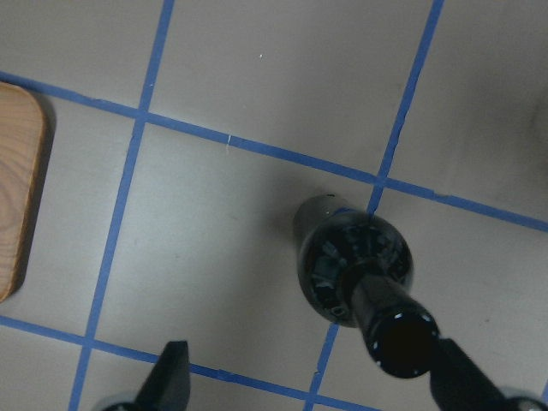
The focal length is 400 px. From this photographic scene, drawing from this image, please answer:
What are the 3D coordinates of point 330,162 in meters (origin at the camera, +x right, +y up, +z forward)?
(0.051, 0.042, 0.388)

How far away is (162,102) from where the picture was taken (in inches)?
14.94

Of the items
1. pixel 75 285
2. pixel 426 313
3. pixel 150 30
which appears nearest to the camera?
pixel 426 313

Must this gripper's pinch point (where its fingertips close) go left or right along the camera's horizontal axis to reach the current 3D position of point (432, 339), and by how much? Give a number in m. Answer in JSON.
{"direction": "right", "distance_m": 0.046}

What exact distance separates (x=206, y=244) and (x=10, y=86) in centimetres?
23.4

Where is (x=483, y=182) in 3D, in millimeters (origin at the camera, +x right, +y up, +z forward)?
(203, 22, 391)

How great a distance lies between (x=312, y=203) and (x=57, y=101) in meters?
0.26

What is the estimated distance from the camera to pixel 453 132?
38.5 cm

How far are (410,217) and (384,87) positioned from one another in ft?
0.42

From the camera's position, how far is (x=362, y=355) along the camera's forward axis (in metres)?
0.41

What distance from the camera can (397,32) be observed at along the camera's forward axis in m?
0.37

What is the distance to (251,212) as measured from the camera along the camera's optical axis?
1.292ft

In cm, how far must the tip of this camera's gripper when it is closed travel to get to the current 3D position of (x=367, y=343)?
2.4

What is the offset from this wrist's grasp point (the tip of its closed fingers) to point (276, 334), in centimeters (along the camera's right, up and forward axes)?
(-1.4, -7.6, 25.0)

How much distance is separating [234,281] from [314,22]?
0.861 feet

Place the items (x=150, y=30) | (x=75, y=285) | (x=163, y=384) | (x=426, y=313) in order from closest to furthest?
1. (x=163, y=384)
2. (x=426, y=313)
3. (x=150, y=30)
4. (x=75, y=285)

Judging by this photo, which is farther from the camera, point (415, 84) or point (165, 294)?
point (165, 294)

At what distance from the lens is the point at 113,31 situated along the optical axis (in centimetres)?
37.1

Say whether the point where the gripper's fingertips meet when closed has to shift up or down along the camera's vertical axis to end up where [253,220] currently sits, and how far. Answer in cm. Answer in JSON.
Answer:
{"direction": "up", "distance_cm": 4.3}

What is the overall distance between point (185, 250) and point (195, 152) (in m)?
0.10

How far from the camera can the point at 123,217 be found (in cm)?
39.4

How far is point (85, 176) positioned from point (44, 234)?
0.07 m

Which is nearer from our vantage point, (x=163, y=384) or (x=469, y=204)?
(x=163, y=384)

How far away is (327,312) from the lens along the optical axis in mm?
238

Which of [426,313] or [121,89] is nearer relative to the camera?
[426,313]

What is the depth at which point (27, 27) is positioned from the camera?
369mm

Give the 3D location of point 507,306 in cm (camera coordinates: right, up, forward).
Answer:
(23.7, -10.5, 40.9)
